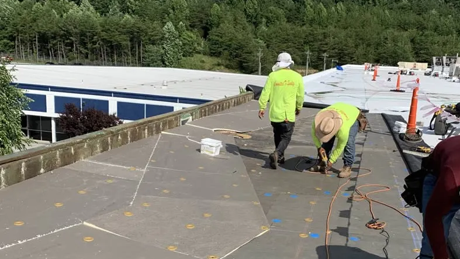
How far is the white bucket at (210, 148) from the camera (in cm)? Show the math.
Opposite edges: (200, 146), (222, 146)
Physical span ~ 32.8 cm
Span in pixels = 222 - 200 = 22 px
Focal length ~ 480 px
Distance from the camera = focal length * physical span / span in pixels = 480 * 32.8 / 22 = 715.6 cm
